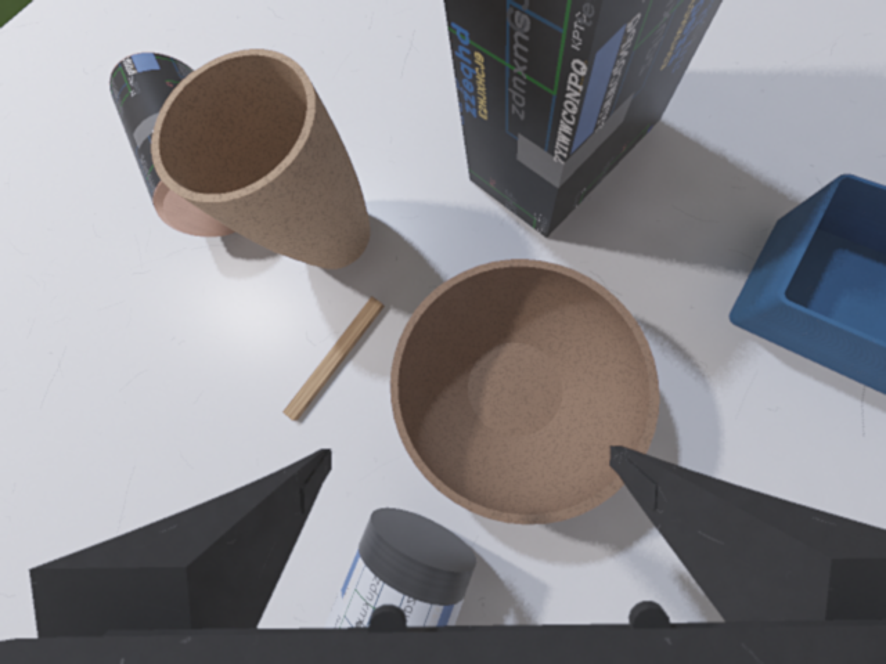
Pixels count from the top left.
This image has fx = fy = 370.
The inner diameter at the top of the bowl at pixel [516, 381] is 12.2 centimetres.
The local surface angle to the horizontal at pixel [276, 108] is 87 deg.
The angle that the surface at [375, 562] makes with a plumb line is 62 deg.
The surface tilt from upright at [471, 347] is 54 deg.
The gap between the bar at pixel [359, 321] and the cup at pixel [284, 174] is 3.0 centimetres.
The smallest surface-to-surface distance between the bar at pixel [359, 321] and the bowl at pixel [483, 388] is 4.8 centimetres.
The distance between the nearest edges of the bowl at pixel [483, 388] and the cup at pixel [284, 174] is 6.6 centimetres.
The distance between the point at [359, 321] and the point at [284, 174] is 11.0 centimetres.
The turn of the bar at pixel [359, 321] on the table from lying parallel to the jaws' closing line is 53 deg.
